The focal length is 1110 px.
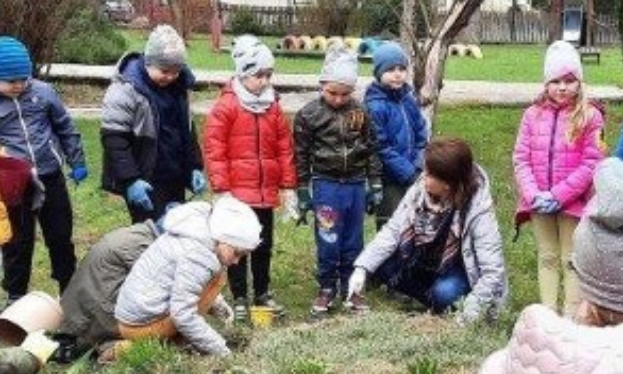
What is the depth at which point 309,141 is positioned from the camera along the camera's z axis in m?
6.69

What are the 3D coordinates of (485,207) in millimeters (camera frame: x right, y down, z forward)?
(901, 106, 5756)

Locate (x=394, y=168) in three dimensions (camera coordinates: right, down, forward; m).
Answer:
(0.51, -0.11, 6.85)

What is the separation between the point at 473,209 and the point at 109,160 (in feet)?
6.87

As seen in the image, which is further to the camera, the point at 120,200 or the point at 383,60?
the point at 120,200

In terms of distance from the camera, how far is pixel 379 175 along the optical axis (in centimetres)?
682

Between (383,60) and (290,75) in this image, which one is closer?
(383,60)

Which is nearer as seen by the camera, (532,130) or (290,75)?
(532,130)

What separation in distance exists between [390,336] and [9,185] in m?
2.43

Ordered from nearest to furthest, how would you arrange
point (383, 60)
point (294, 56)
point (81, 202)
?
point (383, 60) < point (81, 202) < point (294, 56)

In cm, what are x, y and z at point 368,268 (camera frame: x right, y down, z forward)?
(30, 43, 589)

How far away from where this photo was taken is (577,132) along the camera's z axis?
20.4 ft

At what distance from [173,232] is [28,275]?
6.41ft

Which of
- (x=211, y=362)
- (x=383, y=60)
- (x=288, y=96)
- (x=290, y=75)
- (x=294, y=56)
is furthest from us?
(x=294, y=56)

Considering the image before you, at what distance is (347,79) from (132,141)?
4.30 feet

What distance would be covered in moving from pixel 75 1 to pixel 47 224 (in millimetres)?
10693

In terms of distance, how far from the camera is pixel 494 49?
33620 millimetres

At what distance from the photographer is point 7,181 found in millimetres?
6138

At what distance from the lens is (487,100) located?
58.2 feet

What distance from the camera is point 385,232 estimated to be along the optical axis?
590 centimetres

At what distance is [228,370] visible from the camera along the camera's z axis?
15.1 feet

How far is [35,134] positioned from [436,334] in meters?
2.83

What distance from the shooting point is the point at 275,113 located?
21.9ft
